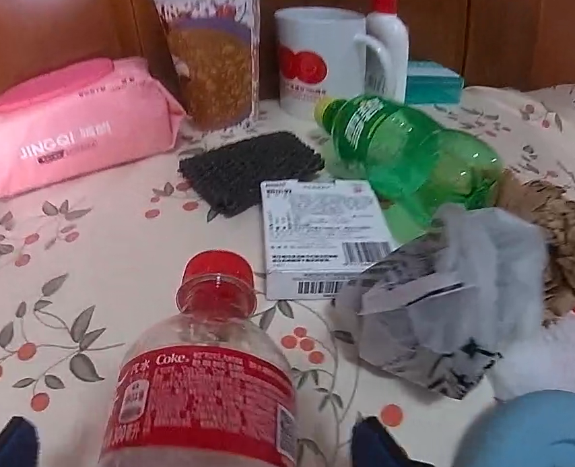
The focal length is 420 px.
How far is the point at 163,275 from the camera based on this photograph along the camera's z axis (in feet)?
0.71

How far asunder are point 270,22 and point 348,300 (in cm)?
31.0

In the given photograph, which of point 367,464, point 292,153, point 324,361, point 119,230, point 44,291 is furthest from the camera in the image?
point 292,153

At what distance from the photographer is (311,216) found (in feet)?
0.74

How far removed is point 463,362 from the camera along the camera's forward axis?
0.13 meters

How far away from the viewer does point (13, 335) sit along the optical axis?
0.18 metres

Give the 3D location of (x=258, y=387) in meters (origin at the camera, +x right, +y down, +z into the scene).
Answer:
(-0.007, 0.042, 0.108)

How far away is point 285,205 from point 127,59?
0.20m

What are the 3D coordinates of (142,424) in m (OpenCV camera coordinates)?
(-0.036, 0.049, 0.093)

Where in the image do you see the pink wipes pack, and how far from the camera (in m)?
[75,132], 0.275 m

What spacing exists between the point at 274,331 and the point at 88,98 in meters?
0.22

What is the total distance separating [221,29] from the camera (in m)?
0.28

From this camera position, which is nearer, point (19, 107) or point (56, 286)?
point (56, 286)

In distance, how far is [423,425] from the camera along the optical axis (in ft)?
0.51

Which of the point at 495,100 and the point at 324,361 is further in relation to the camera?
the point at 495,100

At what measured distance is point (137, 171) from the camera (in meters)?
0.30

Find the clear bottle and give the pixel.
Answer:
[196,435]

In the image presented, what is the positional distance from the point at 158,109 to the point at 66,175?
0.295 feet

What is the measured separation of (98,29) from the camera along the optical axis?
31.4 centimetres
